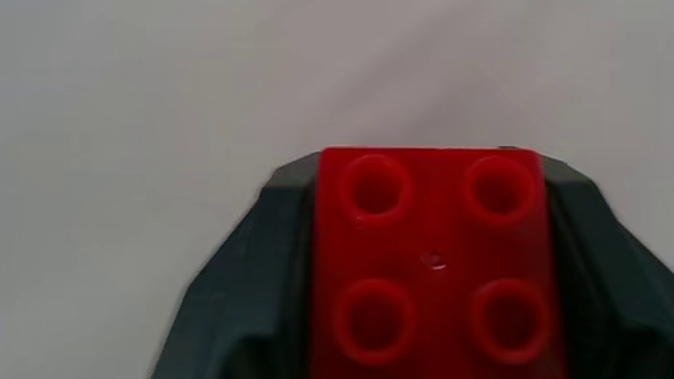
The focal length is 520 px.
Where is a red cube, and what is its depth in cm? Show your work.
Pixel: (435, 288)
Edge pixels: (312, 271), (552, 271)
Size in pixels = 552 - 312 = 240 px
Physical size ≈ 3.1 cm
Depth = focal length × physical size / size in pixels = 520 × 3.1 / 240 = 6.7 cm
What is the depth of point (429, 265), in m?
0.067
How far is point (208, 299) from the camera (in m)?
0.058
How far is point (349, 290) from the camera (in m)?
0.064
